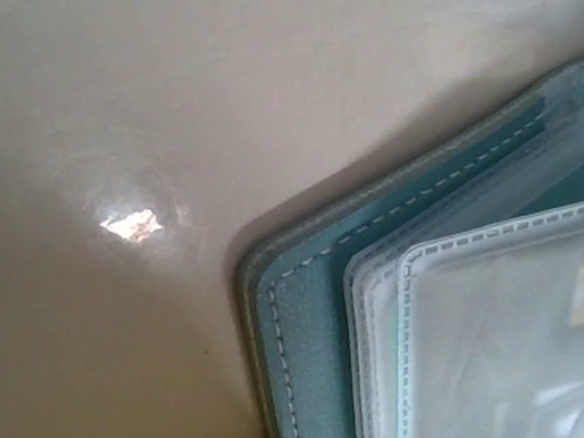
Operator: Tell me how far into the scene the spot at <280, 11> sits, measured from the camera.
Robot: Around 65 mm
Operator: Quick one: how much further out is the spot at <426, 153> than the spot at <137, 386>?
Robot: Around 22 mm
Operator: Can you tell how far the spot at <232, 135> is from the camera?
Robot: Around 67 mm
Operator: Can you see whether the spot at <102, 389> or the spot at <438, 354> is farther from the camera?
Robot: The spot at <438, 354>
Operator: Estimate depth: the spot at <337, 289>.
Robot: Around 82 mm
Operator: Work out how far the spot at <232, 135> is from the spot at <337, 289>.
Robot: Around 27 mm
